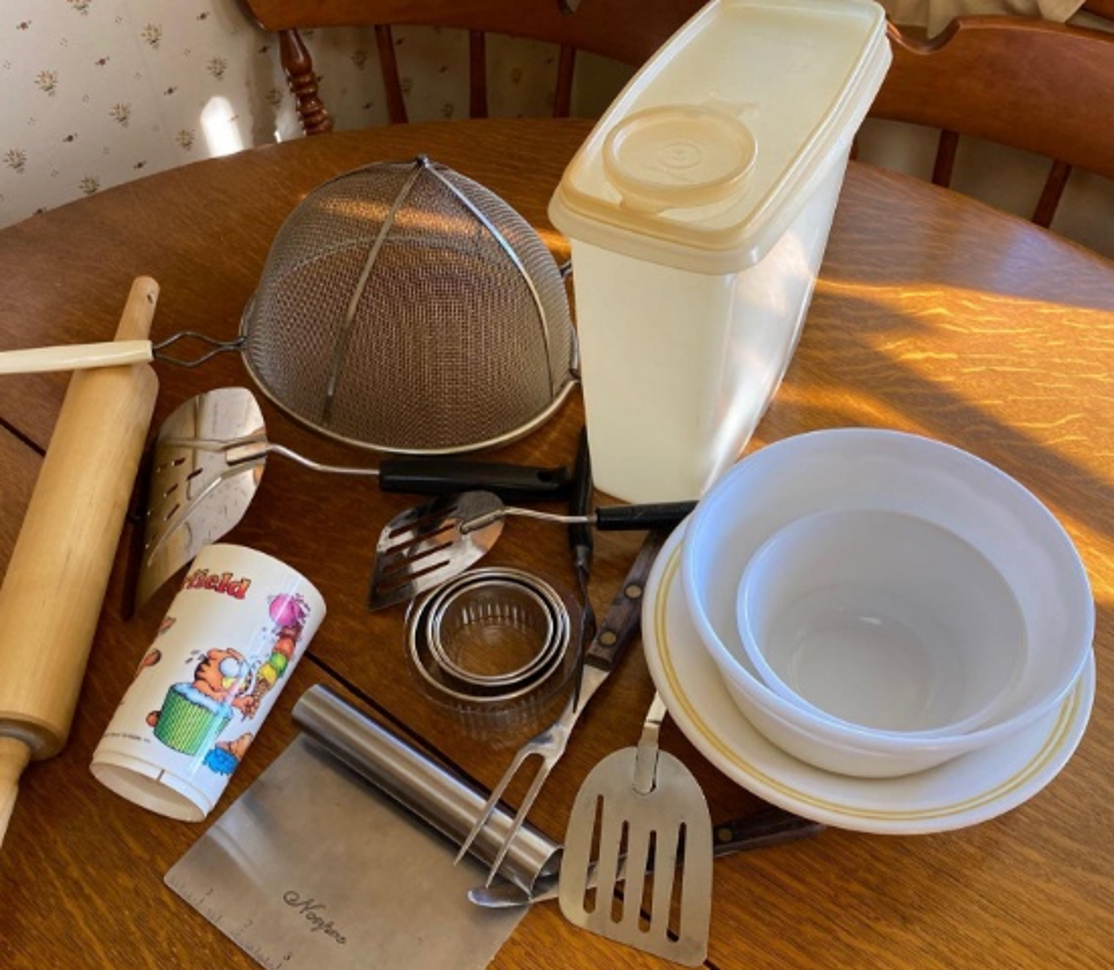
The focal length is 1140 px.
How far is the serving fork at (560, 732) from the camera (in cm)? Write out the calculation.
Endpoints: (651, 532), (457, 862)
Actual span ~ 22.2 cm
Span in pixels = sqrt((651 - 457)**2 + (862 - 532)**2) = 383 px
Depth = focal length * actual span / span in pixels = 1140 * 22.2 / 383 = 66.1 cm
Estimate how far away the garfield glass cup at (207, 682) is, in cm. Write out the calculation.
Endpoints: (281, 560), (138, 806)
Actual span ~ 16.0 cm
Span in pixels = sqrt((281 - 138)**2 + (806 - 560)**2) = 285 px
Depth = focal length * actual span / span in pixels = 1140 * 16.0 / 285 = 64.0 cm
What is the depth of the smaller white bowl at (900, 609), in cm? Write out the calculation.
Endpoints: (736, 621), (1024, 621)
Actual span ~ 16.5 cm
Span in pixels = 1024 - 736 = 288 px
Depth = focal length * actual span / span in pixels = 1140 * 16.5 / 288 = 65.3 cm
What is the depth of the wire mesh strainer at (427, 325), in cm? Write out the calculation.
Endpoints: (238, 331), (574, 331)
Actual span ~ 24.4 cm
Span in pixels = 574 - 238 = 336 px
Depth = focal length * actual span / span in pixels = 1140 * 24.4 / 336 = 82.8 cm
